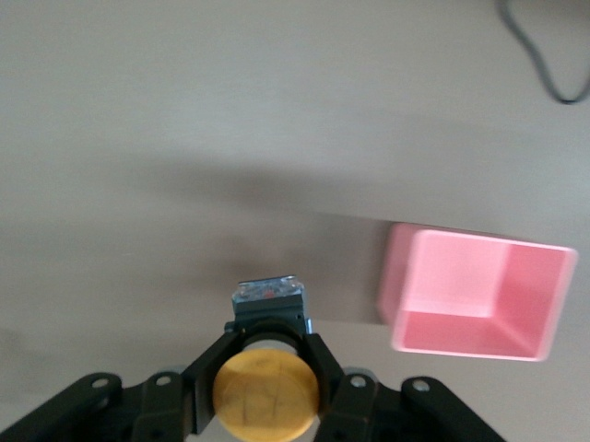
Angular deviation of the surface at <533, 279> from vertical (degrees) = 5
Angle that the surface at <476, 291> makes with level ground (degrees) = 1
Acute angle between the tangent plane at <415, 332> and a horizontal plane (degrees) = 83
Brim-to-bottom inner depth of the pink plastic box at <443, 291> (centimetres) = 6.7
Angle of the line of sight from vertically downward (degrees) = 12
